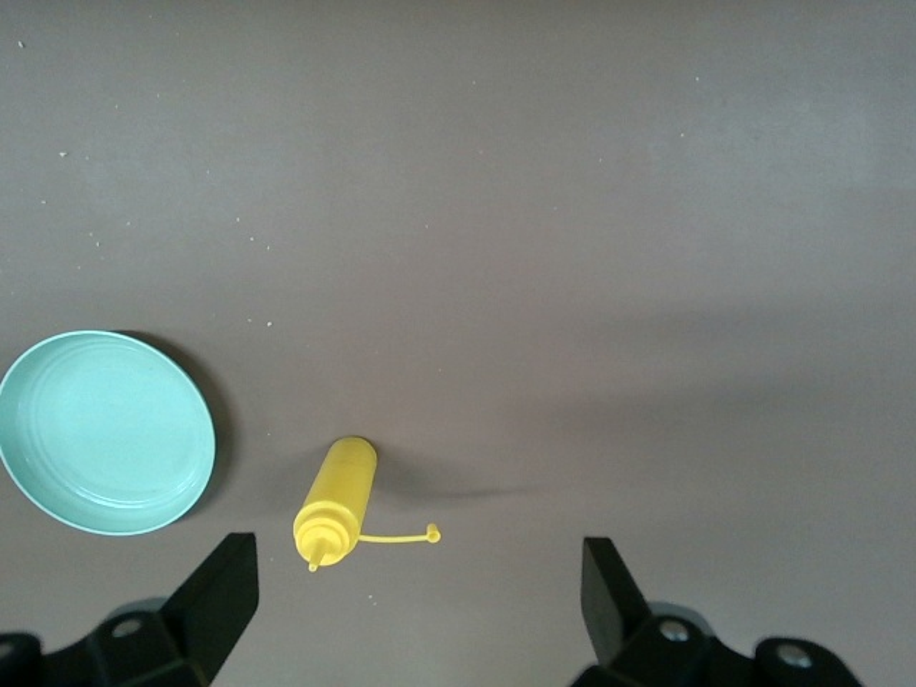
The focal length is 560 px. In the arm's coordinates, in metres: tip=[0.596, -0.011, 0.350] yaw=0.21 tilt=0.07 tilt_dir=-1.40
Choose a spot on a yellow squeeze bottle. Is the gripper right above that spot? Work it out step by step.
Yellow squeeze bottle: at (329, 521)
Going straight down, the gripper lands at: (447, 340)
Offset right in the image ≈ -0.083 m
Offset up in the image ≈ -0.104 m
Image right, in the arm's axes = (cos(yaw), sin(yaw)) = (cos(0.21), sin(0.21)) = (0.978, 0.208)
Image up, in the arm's axes = (-sin(yaw), cos(yaw)) = (-0.208, 0.978)
Move = offset right × image right + offset up × image up = -0.083 × (0.978, 0.208) + (-0.104) × (-0.208, 0.978) = (-0.060, -0.119) m
Target = tip + move = (0.596, -0.011) + (-0.060, -0.119) = (0.536, -0.130) m
Length of the move = √((-0.060)² + (-0.119)²) = 0.133 m
Lined up (within 0.02 m)? 0.133 ≥ 0.02, so no
